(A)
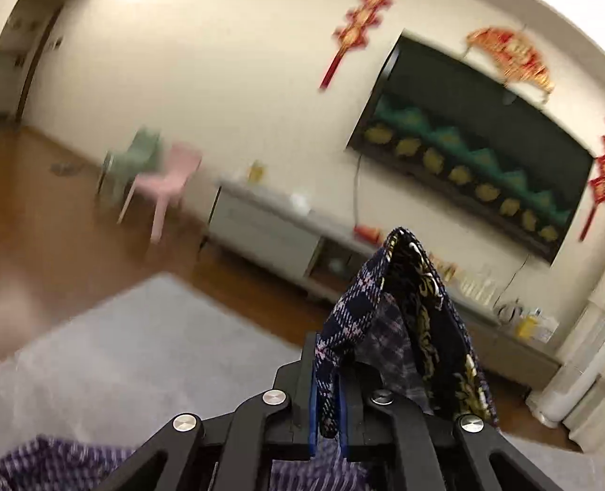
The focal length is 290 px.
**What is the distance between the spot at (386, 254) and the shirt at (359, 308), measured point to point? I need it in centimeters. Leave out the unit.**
1.9

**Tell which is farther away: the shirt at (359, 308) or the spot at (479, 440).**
shirt at (359, 308)

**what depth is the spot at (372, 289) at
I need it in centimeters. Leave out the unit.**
8.9

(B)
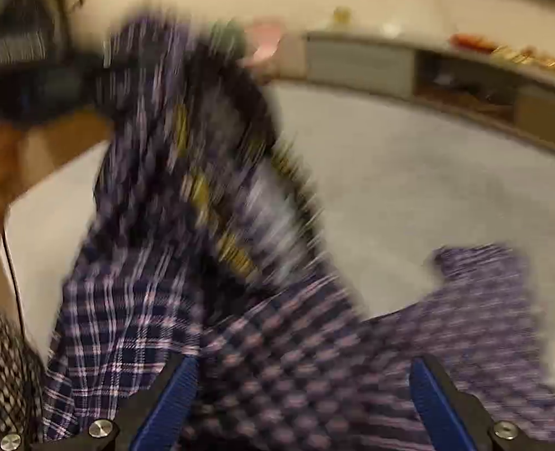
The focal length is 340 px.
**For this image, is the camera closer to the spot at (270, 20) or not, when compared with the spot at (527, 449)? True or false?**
false

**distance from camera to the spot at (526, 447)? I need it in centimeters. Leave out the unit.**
5.5

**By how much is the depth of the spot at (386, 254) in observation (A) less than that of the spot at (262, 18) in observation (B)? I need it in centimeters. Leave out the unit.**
220.9

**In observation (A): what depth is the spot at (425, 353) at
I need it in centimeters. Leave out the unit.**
9.3

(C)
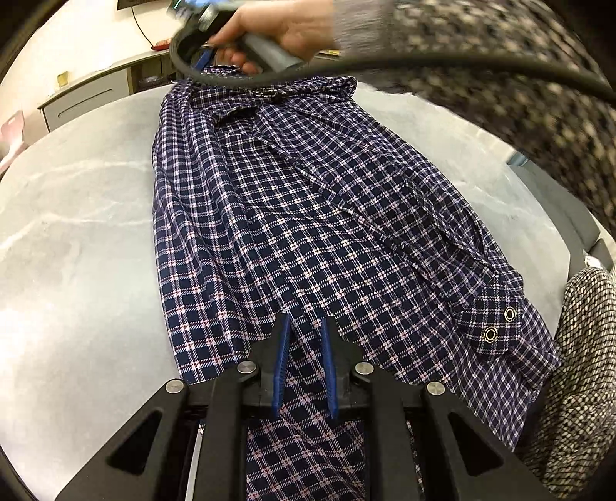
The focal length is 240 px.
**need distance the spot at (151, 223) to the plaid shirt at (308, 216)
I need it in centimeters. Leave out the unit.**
14.7

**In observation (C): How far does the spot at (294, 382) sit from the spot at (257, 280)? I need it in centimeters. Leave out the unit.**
7.9

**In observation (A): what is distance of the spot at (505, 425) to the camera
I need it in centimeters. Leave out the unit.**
109.6

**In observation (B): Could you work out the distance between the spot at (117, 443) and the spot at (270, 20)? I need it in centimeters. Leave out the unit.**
274.4

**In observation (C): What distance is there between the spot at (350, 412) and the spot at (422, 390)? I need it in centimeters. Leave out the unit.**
2.7

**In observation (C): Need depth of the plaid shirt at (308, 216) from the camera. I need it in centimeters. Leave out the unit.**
21.7

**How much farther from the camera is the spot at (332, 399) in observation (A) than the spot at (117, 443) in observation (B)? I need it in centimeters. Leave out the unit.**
2.3

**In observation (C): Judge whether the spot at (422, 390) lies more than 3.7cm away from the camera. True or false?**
true

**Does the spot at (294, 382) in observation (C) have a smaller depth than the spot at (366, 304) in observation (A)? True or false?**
false

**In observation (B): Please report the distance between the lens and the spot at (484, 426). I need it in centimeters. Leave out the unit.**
6.7

